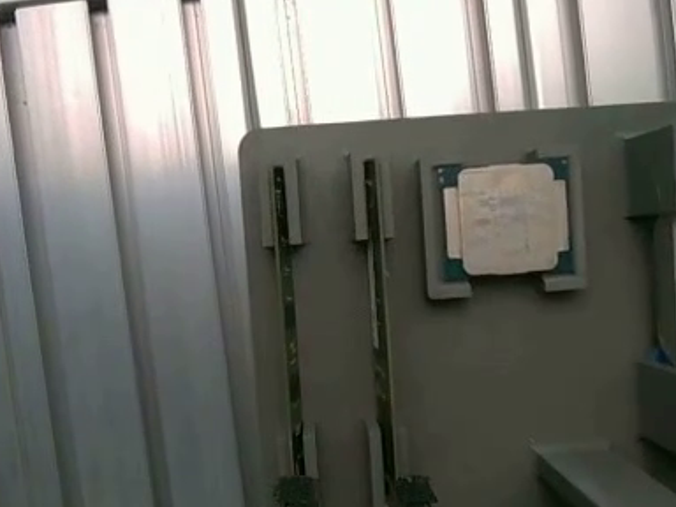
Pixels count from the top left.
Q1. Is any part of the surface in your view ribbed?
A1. Yes, the silvery surface along the left and top has ridges and grooves.

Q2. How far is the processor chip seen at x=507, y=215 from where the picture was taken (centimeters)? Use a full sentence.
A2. Looking through the camera, the processor chip seen at x=507, y=215 is about 27.9 cm away.

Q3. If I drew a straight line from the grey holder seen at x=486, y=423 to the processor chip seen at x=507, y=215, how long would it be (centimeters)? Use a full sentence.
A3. The actual distance between the grey holder seen at x=486, y=423 and the processor chip seen at x=507, y=215 is close to 8.8 cm.

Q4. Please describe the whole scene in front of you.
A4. A dark grey panel with raised holders sits against a shiny, ribbed silver surface. Two thin green boards are slotted in edge-on side by side, and a square processor with a metal lid sits in a holder to their right. More grey raised parts are partly visible at the right edge and the lower right.

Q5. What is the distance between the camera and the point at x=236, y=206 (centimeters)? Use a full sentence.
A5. From the viewpoint of this photo, the point at x=236, y=206 is 29.7 cm away.

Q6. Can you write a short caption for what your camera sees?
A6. A processor and two slim circuit boards held in a grey fixture beside a ribbed metallic surface.

